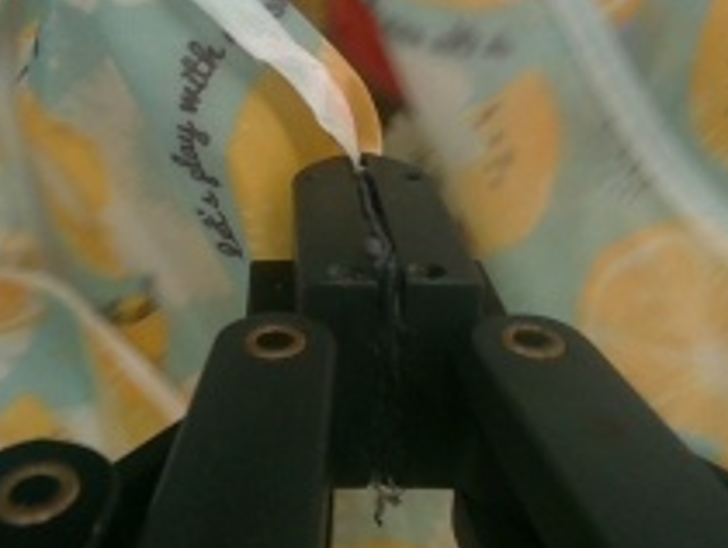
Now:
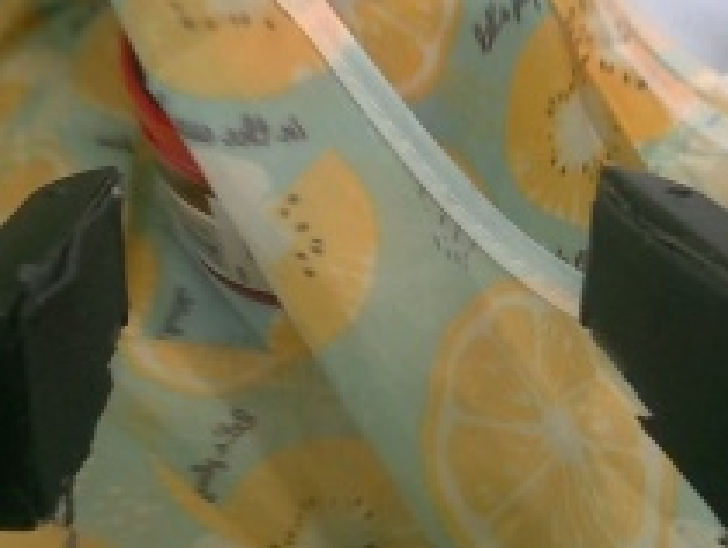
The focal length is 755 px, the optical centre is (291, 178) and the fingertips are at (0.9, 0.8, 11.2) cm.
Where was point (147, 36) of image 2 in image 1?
out of view
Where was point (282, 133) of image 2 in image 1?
[489, 46]
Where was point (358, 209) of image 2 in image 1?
[548, 130]
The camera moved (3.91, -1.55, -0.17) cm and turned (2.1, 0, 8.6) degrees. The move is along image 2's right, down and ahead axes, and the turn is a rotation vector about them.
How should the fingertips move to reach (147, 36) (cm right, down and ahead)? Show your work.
Same point in image 1: out of view, so can't triangulate
Estimated depth: about 15.6 cm
Right of the camera = (x - centre x) * depth / focal length = (147 - 291) * 15.6 / 755 = -3.0 cm
Down from the camera = (y - centre y) * depth / focal length = (36 - 178) * 15.6 / 755 = -2.9 cm
From the fingertips = (right, down, depth) - fingertips = (-3.0, -2.9, 15.6) - (0.9, 0.8, 11.2) = (-3.9, -3.7, 4.4) cm
Between the fingers? no
